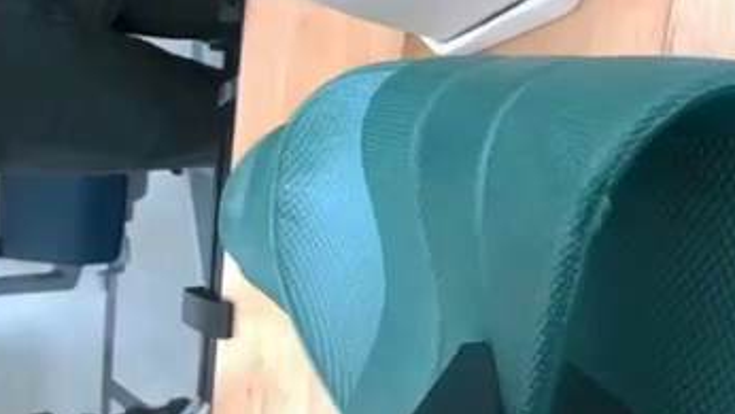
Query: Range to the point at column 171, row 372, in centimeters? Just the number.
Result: 219
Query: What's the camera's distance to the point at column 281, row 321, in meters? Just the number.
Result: 0.45
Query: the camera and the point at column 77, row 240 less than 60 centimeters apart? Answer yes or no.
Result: No.
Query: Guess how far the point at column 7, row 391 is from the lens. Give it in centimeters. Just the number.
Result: 314
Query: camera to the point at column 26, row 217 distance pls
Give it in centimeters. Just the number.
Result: 147
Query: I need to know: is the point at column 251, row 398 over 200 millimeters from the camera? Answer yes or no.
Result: Yes.
